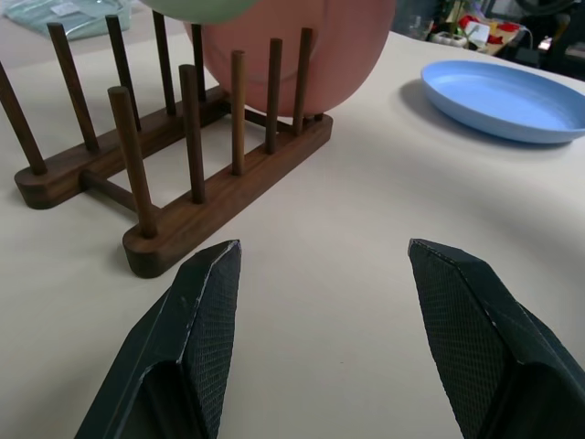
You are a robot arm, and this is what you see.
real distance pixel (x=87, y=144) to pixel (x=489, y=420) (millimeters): 274
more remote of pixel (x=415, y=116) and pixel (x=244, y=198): pixel (x=415, y=116)
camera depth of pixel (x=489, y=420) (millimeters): 64
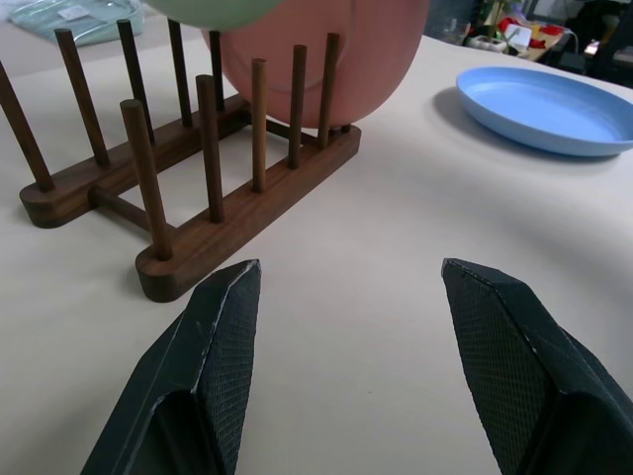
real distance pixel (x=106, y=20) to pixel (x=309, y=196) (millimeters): 441
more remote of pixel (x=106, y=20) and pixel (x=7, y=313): pixel (x=106, y=20)
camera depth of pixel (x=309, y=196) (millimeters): 282
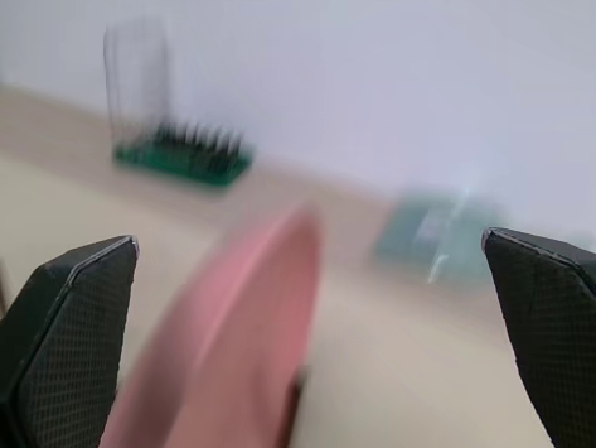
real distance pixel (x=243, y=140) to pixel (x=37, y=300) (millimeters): 639
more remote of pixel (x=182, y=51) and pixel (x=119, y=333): pixel (x=182, y=51)
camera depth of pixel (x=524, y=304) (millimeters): 88
